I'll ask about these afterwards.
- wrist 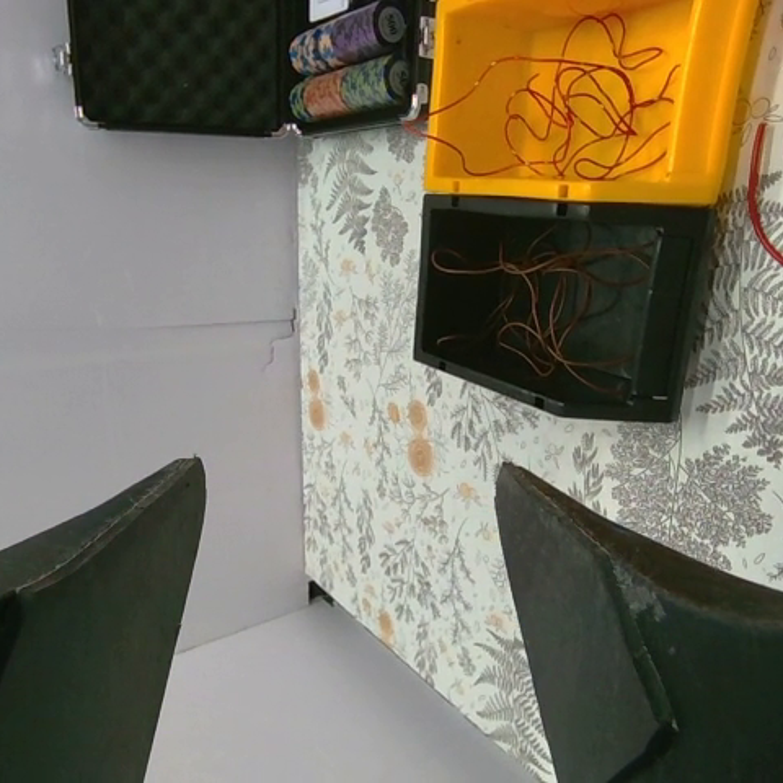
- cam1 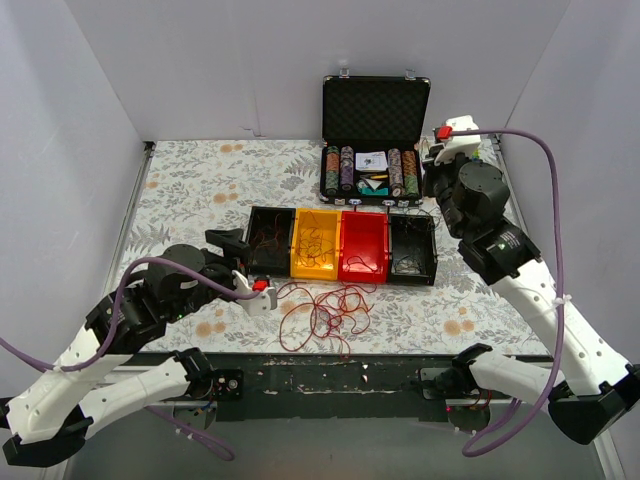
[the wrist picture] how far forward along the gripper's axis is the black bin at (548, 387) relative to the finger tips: roughly 176 millimeters
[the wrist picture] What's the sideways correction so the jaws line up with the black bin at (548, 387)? right by 119 millimeters
